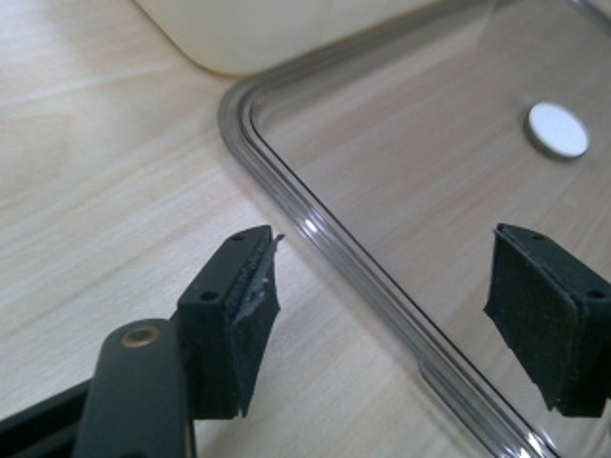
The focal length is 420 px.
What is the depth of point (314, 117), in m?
0.184
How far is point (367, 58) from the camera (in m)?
0.212
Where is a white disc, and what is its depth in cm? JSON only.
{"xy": [556, 130], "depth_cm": 22.3}
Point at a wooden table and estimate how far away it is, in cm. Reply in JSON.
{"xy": [62, 172], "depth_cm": 14.2}
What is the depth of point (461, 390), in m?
0.145
